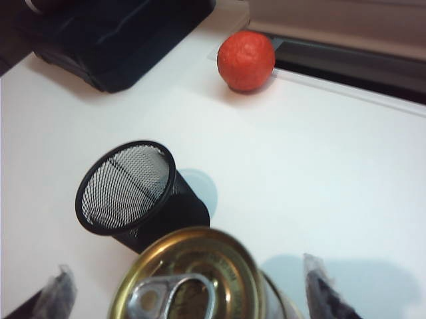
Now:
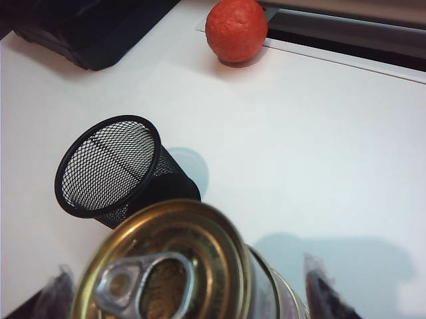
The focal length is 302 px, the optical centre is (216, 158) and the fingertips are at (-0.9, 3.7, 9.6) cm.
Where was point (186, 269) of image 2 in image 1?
[208, 289]
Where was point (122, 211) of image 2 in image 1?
[138, 230]
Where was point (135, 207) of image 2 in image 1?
[151, 227]
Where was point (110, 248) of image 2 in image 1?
[139, 268]
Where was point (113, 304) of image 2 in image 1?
[144, 317]
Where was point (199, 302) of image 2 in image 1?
[220, 318]
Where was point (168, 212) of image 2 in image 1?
[190, 237]
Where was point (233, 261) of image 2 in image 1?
[248, 283]
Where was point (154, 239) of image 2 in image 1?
[178, 261]
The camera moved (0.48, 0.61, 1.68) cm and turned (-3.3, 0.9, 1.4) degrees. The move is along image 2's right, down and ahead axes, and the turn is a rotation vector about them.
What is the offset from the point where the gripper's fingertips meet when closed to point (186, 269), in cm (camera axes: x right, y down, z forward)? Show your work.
Same point in image 1: (208, 289)
Lens distortion: small
Without the rotation = (208, 289) rotated by (3.3, -0.9, -1.4) degrees = (206, 269)
Shift in x = 206 − 186 = 20 px
Pixels from centre = 206 − 216 = -10 px
Depth = (focal length × move right − pixels from centre × move ahead) / shift = (302 × 0.48 − (-10) × 1.68) / 20 = (144.96 − (-16.8)) / 20 = 161.76 / 20 = 8.1 cm
Right of the camera = (x − centre x) × depth / focal length = (186 − 216) × 8.1 / 302 = -0.8 cm
Down from the camera = (y − centre y) × depth / focal length = (269 − 158) × 8.1 / 302 = 3.0 cm
From the fingertips = (right, down, depth) − fingertips = (-0.8, 3.0, 8.1) − (-0.9, 3.7, 9.6) = (0.1, -0.7, -1.5) cm
Between the fingers? maybe
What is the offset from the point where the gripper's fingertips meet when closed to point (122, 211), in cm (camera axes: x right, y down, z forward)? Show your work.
Same point in image 1: (138, 230)
Lens distortion: small
Without the rotation = (138, 230) rotated by (3.3, -0.9, -1.4) degrees = (135, 214)
Shift in x = 135 − 122 = 13 px
Pixels from centre = 135 − 216 = -81 px
Depth = (focal length × move right − pixels from centre × move ahead) / shift = (302 × 0.48 − (-81) × 1.68) / 13 = (144.96 − (-136.08)) / 13 = 281.04 / 13 = 21.6 cm
Right of the camera = (x − centre x) × depth / focal length = (122 − 216) × 21.6 / 302 = -6.7 cm
Down from the camera = (y − centre y) × depth / focal length = (211 − 158) × 21.6 / 302 = 3.8 cm
From the fingertips = (right, down, depth) − fingertips = (-6.7, 3.8, 21.6) − (-0.9, 3.7, 9.6) = (-5.8, 0.1, 12.0) cm
Between the fingers? no
